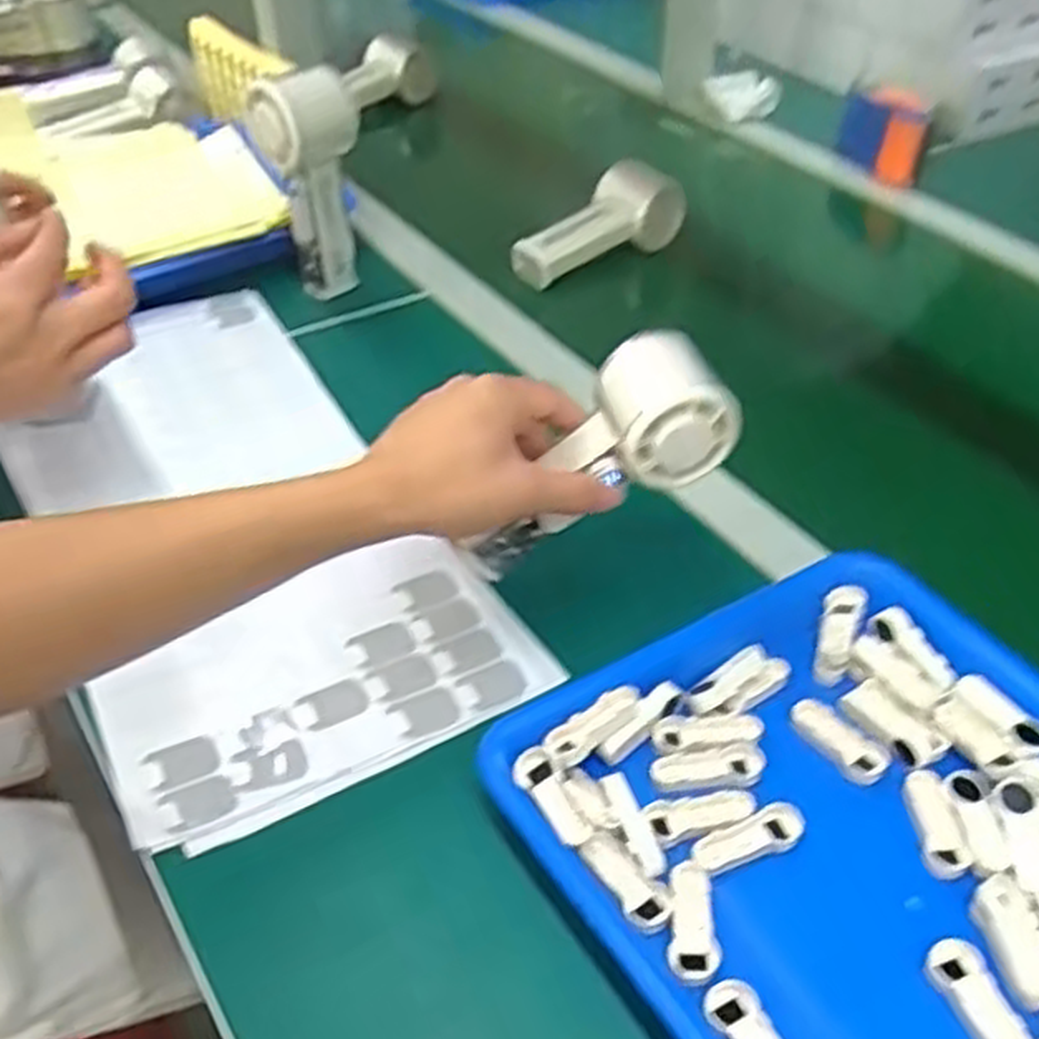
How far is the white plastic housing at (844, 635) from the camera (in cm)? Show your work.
Edges: (849, 585), (828, 686)
Physical size: about 5.3 cm
Apparent size = sqrt((849 - 828)^2 + (686 - 585)^2) = 103 px
Focal length: about 1000 px
Distance = focal length * physical size / apparent size = 1000 * 5.3 / 103 = 51.5 cm
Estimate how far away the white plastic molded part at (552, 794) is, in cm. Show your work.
Edges: (522, 753), (579, 847)
Physical size: about 4.8 cm
Apparent size = sqrt((579 - 522)^2 + (847 - 753)^2) = 110 px
Distance = focal length * physical size / apparent size = 1000 * 4.8 / 110 = 43.6 cm
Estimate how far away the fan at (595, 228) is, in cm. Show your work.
Edges: (533, 289), (672, 177)
Physical size: about 14.7 cm
Apparent size = sqrt((672 - 533)^2 + (289 - 177)^2) = 179 px
Distance = focal length * physical size / apparent size = 1000 * 14.7 / 179 = 82.1 cm
